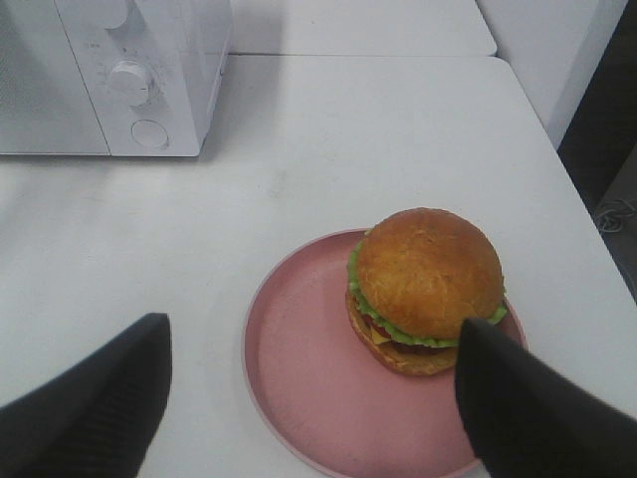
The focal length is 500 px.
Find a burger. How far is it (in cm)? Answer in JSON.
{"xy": [423, 269], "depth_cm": 32.2}
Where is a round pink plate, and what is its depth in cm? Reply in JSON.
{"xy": [356, 418], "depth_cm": 34.5}
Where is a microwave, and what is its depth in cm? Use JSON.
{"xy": [105, 77], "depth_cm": 45.5}
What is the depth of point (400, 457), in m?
0.327
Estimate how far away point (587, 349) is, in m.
0.385
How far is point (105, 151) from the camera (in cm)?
51.8
